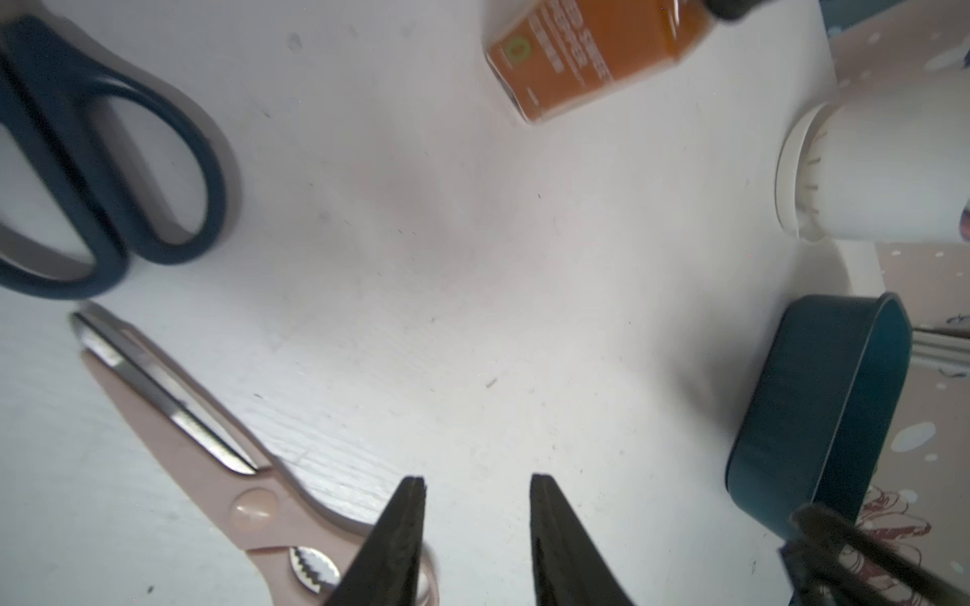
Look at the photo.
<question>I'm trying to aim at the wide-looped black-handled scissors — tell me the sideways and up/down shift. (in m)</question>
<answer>Left: 0.116 m, up: 0.067 m.</answer>
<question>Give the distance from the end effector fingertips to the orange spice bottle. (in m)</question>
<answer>0.146 m.</answer>
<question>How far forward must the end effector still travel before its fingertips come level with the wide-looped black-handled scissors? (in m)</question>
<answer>0.042 m.</answer>
